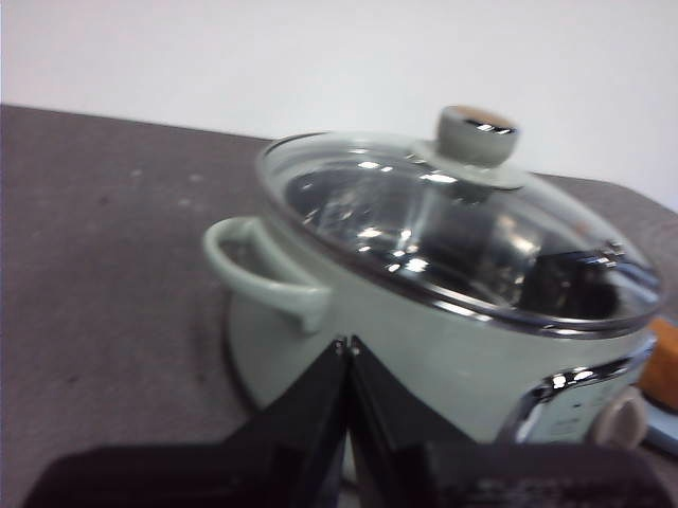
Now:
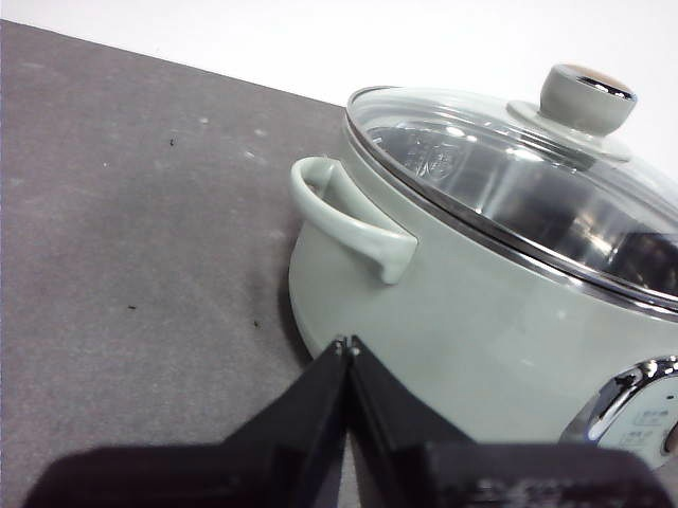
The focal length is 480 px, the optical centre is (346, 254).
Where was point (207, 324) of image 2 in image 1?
[150, 386]
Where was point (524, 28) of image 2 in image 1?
[441, 50]
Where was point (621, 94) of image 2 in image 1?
[505, 131]
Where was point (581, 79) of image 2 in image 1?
[467, 123]
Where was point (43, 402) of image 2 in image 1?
out of view
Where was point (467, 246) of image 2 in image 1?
[376, 291]
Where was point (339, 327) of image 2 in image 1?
[276, 375]
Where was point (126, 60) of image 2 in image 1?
[52, 120]
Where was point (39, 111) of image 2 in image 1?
out of view
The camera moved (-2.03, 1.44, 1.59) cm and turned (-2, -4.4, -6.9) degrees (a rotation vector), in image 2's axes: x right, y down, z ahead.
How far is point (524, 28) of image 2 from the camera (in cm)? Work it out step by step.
Match in image 1: (441, 50)
Lens distortion: small
Corrected for the turn = (441, 50) rotated by (2, 4.4, 6.9) degrees = (508, 41)
Disparity in x = 508 - 524 = -16 px
Pixels from centre = 508 - 346 = 162 px
Depth = (focal length * move right - pixels from centre * move ahead) / disparity = (480 * (-2.03) - 162 * 1.59) / (-16) = (-974.4 - 257.58) / (-16) = -1231.98 / (-16) = 77.0 cm
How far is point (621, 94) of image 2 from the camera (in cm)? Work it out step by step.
Match in image 1: (505, 131)
Lens distortion: small
Corrected for the turn = (505, 131) rotated by (2, 4.4, 6.9) degrees = (564, 132)
Disparity in x = 564 - 621 = -57 px
Pixels from centre = 564 - 346 = 218 px
Depth = (focal length * move right - pixels from centre * move ahead) / disparity = (480 * (-2.03) - 218 * 1.59) / (-57) = (-974.4 - 346.62) / (-57) = -1321.02 / (-57) = 23.2 cm
